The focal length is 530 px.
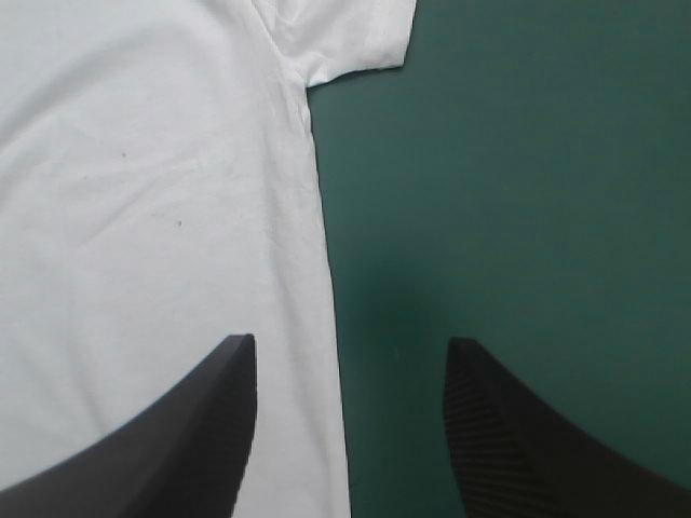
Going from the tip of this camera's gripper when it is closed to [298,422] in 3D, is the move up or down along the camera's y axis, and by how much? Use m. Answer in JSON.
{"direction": "down", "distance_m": 0.072}

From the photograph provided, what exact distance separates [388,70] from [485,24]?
61mm

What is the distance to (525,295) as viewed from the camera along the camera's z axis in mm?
294

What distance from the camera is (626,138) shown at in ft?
0.976

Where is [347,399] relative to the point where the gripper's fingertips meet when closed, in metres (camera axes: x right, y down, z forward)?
(0.000, 0.060, 0.174)

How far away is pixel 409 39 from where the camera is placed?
312mm

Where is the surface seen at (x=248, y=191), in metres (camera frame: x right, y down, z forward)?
(-0.056, -0.025, 0.309)

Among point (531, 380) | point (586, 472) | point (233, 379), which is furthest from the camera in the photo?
point (531, 380)

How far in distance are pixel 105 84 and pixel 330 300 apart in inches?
7.31

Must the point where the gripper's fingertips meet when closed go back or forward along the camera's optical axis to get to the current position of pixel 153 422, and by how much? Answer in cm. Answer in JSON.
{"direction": "back", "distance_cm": 4.0}

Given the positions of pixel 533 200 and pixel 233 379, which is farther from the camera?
pixel 533 200

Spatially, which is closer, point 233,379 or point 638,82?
point 233,379

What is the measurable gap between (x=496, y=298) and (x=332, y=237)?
0.097m

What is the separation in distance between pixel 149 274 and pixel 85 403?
0.080m

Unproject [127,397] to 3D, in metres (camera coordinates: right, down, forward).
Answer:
(-0.122, 0.092, 0.302)

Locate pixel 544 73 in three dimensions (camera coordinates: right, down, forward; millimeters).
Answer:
(113, -91, 305)

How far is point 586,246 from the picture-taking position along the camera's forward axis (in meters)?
0.293

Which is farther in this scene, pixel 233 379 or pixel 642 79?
pixel 642 79

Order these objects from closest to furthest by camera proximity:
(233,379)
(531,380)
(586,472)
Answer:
(586,472), (233,379), (531,380)

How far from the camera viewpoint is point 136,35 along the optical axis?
1.060ft

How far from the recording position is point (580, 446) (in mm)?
77

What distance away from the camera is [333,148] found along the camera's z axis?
1.017ft

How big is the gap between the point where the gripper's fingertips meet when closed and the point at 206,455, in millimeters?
43

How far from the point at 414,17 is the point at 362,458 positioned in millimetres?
251

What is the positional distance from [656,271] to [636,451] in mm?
95

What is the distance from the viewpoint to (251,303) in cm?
30.2

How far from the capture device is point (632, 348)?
0.286 m
